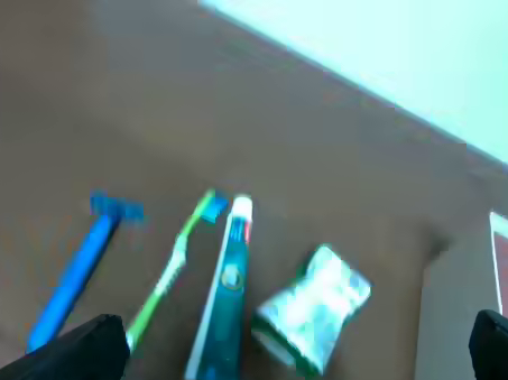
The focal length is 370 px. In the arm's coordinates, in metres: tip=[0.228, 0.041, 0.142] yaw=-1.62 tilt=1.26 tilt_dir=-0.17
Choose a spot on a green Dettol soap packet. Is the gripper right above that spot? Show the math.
Green Dettol soap packet: pixel (301, 318)
Spot straight below the gripper: below the image
Gap right in the image ≈ 0.056 m
Gap up in the image ≈ 0.072 m
Image right, in the arm's axes = (cos(yaw), sin(yaw)) = (cos(-1.62), sin(-1.62)) = (-0.049, -0.999)
Image up, in the arm's axes = (-sin(yaw), cos(yaw)) = (0.999, -0.049)
Move = gap right × image right + gap up × image up = 0.056 × (-0.049, -0.999) + 0.072 × (0.999, -0.049) = (0.069, -0.059) m
Target = tip + move = (0.228, 0.041) + (0.069, -0.059) = (0.297, -0.018) m
Distance to move = √(0.069² + (-0.059)²) = 0.091 m
Lined up (within 0.02 m)? 0.091 ≥ 0.02, so no
